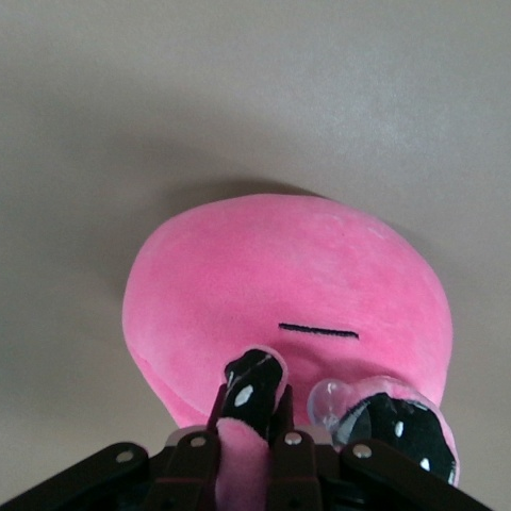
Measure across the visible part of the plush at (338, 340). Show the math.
Actual span ≈ 17.1 cm
Endpoints: (139, 365), (451, 327)
Apparent span = sqrt((451 - 139)^2 + (365 - 327)^2) = 314 px
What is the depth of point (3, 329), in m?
0.305
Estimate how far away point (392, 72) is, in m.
0.254
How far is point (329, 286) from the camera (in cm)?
19.5
